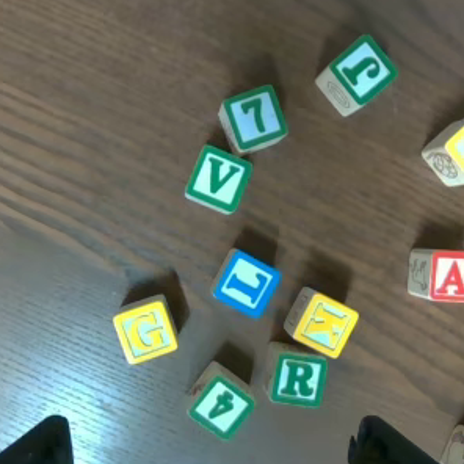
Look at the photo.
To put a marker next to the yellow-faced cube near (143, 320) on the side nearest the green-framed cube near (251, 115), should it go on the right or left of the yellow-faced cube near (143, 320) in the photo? right
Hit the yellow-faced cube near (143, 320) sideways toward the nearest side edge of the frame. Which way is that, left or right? left
